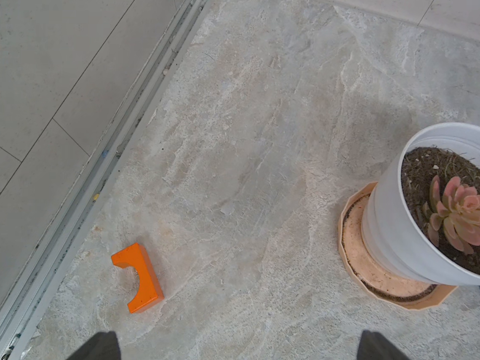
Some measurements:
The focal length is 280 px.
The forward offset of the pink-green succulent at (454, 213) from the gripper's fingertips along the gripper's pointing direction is 14.4 centimeters.
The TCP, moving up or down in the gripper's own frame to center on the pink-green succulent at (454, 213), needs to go 4.6 centimeters down.
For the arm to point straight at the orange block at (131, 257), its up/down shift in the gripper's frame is 10.7 centimeters down.
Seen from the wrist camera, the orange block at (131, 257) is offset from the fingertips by 11.1 centimeters left.
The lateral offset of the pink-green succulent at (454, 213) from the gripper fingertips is 18.7 centimeters right.
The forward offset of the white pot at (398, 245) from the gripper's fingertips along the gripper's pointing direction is 13.0 centimeters.
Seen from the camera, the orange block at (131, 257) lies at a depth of 28.9 centimeters.
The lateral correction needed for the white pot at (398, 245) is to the right.
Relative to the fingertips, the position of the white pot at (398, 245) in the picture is higher.
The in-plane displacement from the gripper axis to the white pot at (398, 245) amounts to 13.6 centimeters right and 6.7 centimeters down.
